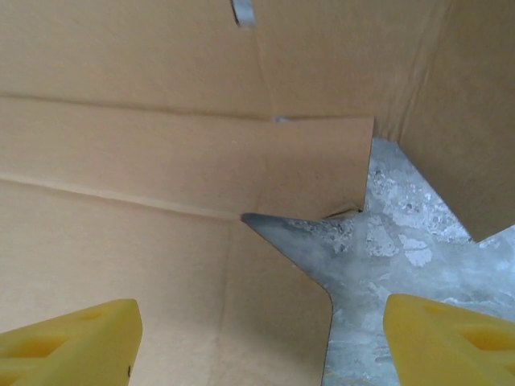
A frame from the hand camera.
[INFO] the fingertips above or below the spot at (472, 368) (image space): Above
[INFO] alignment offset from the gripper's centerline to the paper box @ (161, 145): Left by 6 centimetres, up by 2 centimetres
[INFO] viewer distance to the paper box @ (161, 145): 18 centimetres
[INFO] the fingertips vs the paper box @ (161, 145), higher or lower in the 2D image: Lower
